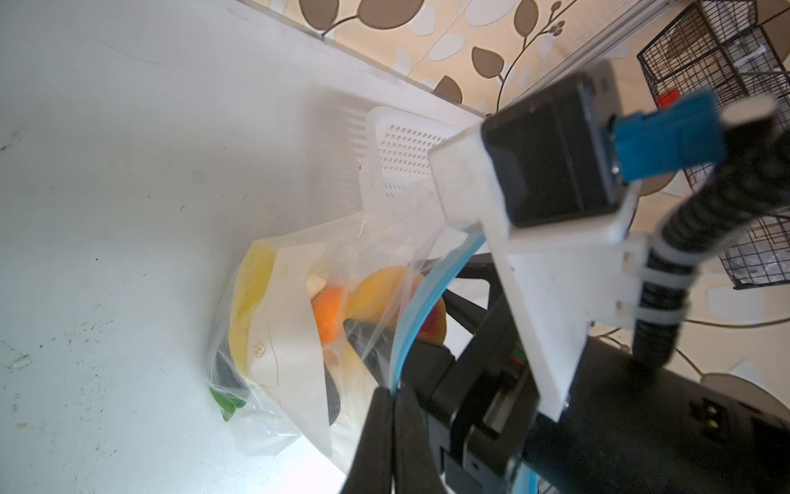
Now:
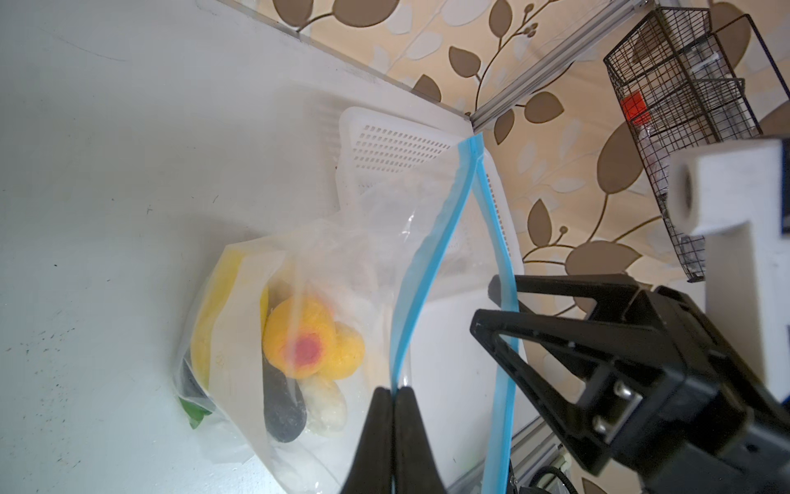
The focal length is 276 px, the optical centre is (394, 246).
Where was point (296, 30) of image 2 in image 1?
[321, 33]
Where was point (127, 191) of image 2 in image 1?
[162, 189]
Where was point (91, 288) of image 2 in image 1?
[129, 282]
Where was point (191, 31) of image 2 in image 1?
[223, 35]
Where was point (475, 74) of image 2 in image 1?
[498, 75]
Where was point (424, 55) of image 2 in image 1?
[446, 56]
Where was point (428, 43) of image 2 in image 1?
[451, 44]
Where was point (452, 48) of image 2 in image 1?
[475, 49]
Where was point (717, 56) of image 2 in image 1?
[764, 49]
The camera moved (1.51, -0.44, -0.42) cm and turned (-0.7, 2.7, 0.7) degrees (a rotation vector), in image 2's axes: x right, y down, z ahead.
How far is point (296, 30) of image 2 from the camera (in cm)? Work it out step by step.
In image 1: (321, 33)
Lens distortion: small, but non-square pixels can throw off triangulation
Depth by eye ≈ 49.2 cm
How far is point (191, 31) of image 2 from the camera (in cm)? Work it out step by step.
In image 1: (223, 35)
Lens distortion: small, but non-square pixels can throw off triangulation
Depth by eye ≈ 36.7 cm
